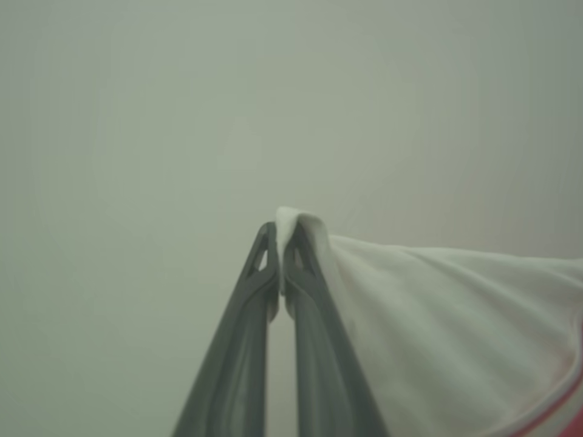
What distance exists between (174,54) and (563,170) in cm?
54.7

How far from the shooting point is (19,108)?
0.395 m

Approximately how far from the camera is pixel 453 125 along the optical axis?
1.263ft

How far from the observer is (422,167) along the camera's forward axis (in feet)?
1.231

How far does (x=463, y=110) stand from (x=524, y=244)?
0.188 m

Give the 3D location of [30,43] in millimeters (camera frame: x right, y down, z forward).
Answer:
(-383, -256, 411)

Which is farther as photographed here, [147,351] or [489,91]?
[489,91]

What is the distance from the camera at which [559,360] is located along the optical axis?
0.303 meters

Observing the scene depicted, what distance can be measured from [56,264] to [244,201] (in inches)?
9.51

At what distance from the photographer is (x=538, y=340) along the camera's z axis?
0.312 metres

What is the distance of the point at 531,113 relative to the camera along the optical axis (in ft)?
1.267

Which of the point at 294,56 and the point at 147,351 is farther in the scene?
the point at 294,56

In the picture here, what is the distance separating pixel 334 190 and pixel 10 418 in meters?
0.462

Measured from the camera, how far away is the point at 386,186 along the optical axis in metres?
0.371

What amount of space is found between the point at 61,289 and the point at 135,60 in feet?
1.037

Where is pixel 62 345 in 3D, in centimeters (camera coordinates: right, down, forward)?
(-26.5, 14.7, 34.3)

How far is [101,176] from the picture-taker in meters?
0.378

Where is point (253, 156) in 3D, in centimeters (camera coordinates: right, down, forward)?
(-4.8, -8.1, 38.1)

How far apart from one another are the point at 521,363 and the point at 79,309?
1.624 feet

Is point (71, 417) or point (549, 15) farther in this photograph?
point (549, 15)

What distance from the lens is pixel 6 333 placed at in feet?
1.134
